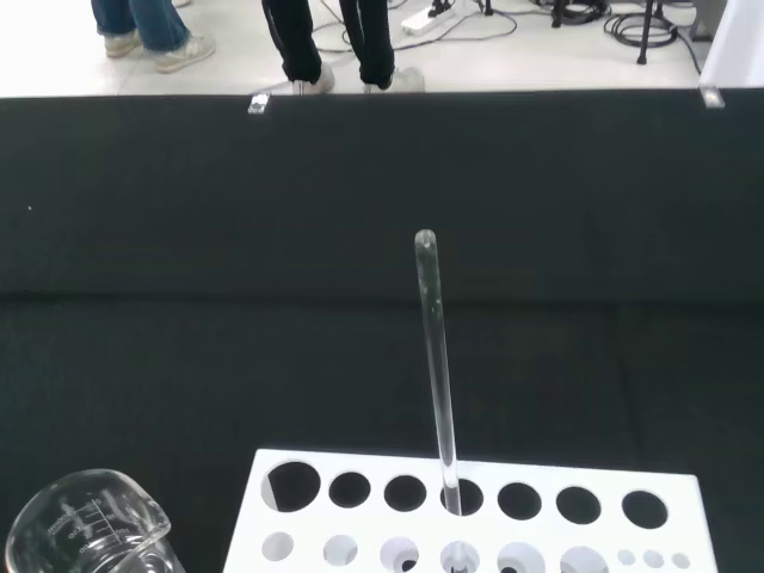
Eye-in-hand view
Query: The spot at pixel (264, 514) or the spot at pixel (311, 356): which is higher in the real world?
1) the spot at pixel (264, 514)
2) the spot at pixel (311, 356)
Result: 1
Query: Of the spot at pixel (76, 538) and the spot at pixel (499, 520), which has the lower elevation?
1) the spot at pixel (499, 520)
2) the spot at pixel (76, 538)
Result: 2
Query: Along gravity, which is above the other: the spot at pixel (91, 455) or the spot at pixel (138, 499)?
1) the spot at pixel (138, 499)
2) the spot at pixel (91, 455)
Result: 1
